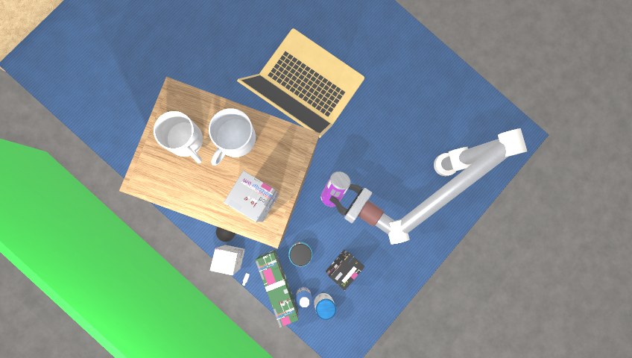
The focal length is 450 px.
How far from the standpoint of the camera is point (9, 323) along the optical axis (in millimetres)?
2157

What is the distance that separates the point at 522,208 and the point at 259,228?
179.4 cm

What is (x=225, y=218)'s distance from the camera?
1014mm

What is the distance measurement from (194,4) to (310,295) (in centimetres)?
111.0

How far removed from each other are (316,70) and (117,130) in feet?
2.41

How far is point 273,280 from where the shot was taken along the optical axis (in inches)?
54.56

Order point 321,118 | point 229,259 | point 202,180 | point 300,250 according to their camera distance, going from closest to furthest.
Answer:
point 202,180 → point 229,259 → point 300,250 → point 321,118

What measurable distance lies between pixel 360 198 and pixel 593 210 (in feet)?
5.34

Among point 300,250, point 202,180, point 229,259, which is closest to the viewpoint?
point 202,180

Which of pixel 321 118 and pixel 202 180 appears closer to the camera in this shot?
pixel 202 180

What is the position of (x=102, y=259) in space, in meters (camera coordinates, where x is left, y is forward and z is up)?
(0.781, 1.629, -0.293)

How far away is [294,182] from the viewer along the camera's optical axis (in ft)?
3.38

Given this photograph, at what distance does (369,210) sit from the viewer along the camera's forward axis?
139.1 cm

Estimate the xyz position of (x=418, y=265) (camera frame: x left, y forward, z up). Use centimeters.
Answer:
(-36.1, 157.2, -30.4)

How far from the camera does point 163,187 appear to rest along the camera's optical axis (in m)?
1.01

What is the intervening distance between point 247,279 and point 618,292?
6.545 feet

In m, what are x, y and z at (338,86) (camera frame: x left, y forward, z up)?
(-0.082, 1.606, 0.332)

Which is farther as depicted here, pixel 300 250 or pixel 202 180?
pixel 300 250

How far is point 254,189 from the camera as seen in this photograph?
32.78 inches

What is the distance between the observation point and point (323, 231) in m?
1.57

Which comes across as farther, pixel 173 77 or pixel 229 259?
pixel 173 77

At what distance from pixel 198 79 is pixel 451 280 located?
1577 mm

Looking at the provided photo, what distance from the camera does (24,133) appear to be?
224.6 cm
